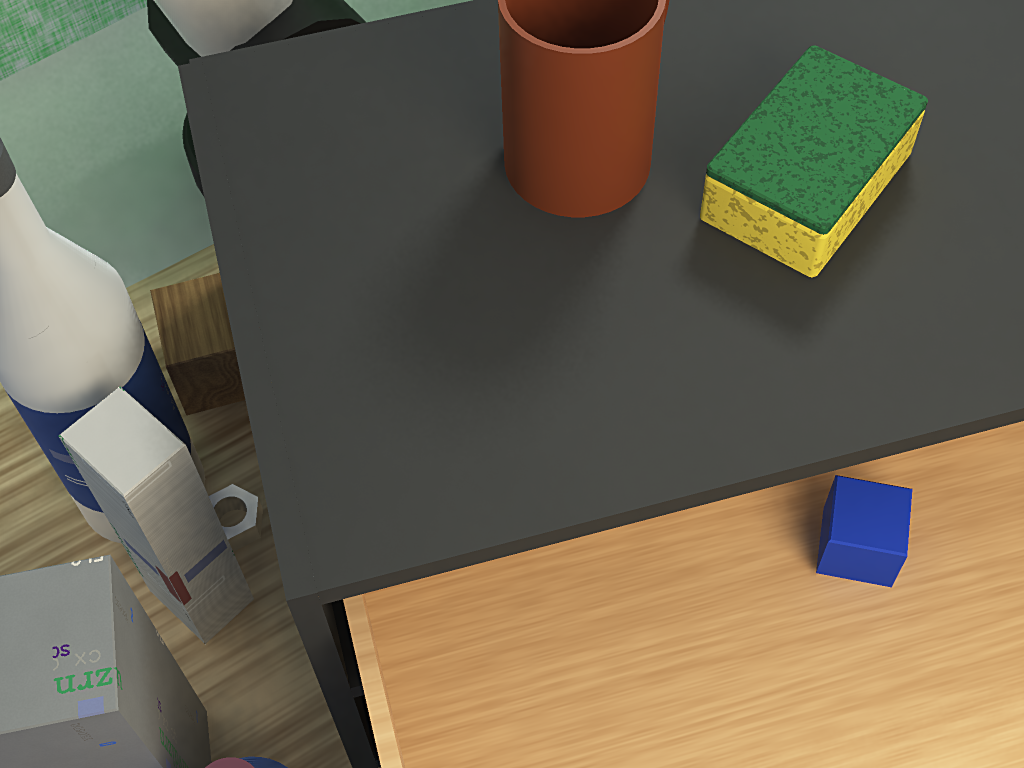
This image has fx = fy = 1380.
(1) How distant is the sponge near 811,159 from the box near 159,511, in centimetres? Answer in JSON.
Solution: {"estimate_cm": 34.8}
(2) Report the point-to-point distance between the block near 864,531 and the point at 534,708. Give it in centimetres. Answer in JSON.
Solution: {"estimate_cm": 17.3}
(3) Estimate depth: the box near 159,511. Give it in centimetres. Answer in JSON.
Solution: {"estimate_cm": 66.4}
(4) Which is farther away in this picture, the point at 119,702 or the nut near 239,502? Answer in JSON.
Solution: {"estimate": "nut near 239,502"}
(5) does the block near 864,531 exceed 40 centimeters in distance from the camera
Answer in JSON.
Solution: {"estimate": true}
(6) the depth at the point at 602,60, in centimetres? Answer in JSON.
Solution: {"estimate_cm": 56.7}
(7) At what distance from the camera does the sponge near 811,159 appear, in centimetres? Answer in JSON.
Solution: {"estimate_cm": 61.7}
